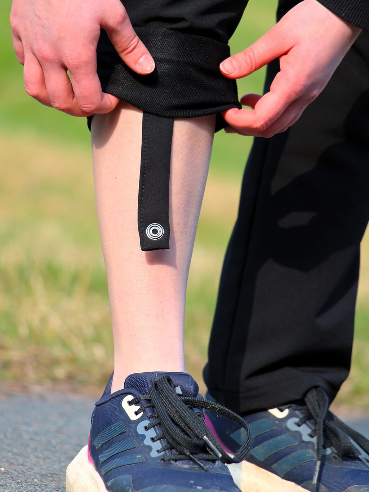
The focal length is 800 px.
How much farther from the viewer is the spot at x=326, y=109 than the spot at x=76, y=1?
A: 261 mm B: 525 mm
A

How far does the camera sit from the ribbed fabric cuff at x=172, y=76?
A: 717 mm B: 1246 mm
A

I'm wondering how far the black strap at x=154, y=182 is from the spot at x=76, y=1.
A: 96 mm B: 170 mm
B

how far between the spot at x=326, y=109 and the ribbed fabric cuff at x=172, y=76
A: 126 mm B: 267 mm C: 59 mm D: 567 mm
B

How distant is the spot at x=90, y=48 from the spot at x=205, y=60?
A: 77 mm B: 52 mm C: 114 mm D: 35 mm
C

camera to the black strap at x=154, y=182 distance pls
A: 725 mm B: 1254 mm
A

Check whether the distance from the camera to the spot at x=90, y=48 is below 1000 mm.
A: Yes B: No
A

